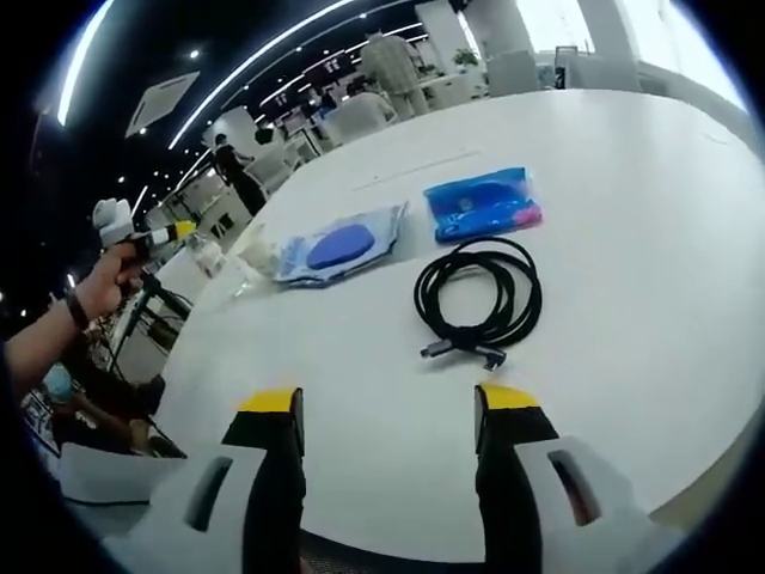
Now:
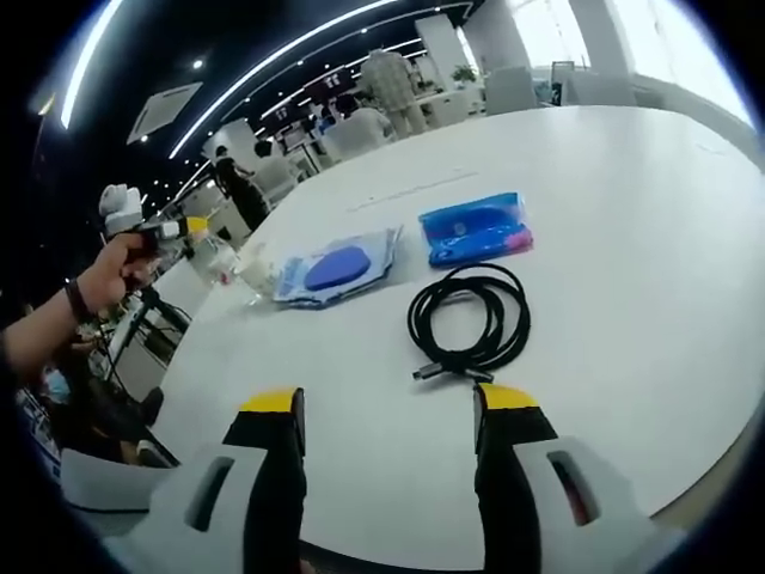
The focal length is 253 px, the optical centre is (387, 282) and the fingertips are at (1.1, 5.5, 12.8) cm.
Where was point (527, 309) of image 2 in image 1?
[539, 284]
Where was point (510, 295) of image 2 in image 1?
[521, 270]
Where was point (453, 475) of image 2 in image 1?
[460, 462]
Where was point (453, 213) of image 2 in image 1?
[459, 188]
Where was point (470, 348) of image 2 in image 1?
[480, 324]
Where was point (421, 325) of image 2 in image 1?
[428, 301]
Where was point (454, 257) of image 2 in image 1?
[461, 232]
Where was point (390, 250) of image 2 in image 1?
[394, 226]
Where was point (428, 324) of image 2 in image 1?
[435, 300]
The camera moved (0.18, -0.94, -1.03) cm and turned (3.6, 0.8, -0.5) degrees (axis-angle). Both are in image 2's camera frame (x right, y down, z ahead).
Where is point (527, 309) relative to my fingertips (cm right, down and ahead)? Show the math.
In image 1: (539, 284)
Lens distortion: too large to triangulate
Estimated depth ≈ 19.5 cm
Right of the camera ≈ 12.2 cm
Down from the camera ≈ 2.3 cm
From the fingertips = (right, down, depth) - fingertips = (12.2, 2.3, 19.5) - (1.1, 5.5, 12.8) = (11.1, -3.2, 6.7) cm
Between the fingers? no
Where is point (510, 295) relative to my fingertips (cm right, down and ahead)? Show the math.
In image 1: (521, 270)
Lens distortion: small
With the camera's turn undone = (521, 270) rotated by (-3.6, -0.8, 0.5) degrees = (516, 287)
Shift in y = 287 - 295 = -8 px, too small to triangulate
Estimated depth ≈ 22.5 cm
Right of the camera ≈ 12.0 cm
Down from the camera ≈ 1.3 cm
From the fingertips = (right, down, depth) - fingertips = (12.0, 1.3, 22.5) - (1.1, 5.5, 12.8) = (10.9, -4.2, 9.7) cm
Between the fingers? no
